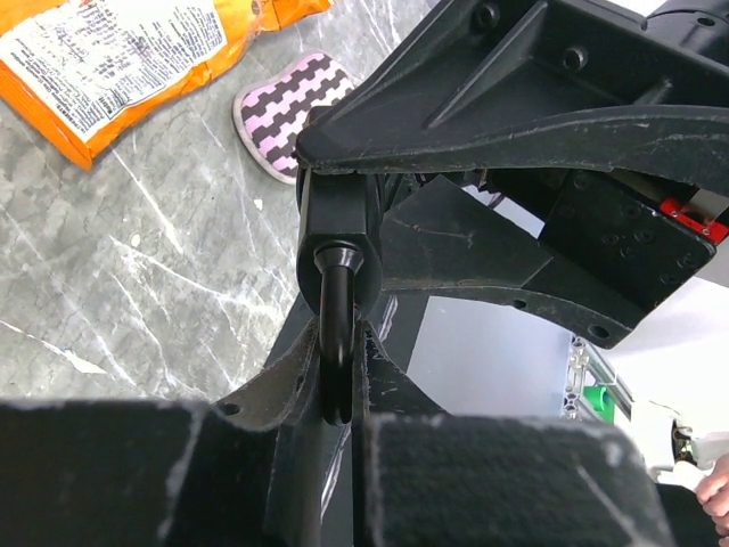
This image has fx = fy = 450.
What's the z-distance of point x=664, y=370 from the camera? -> 1434 mm.
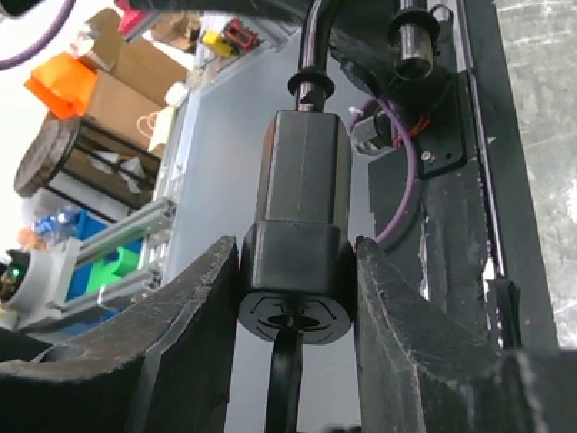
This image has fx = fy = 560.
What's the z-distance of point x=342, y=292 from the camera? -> 127 mm.
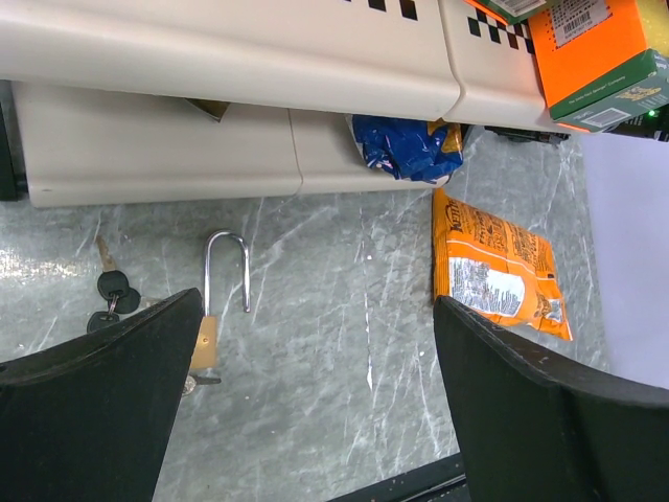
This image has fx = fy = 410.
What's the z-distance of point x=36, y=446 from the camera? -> 68 mm.
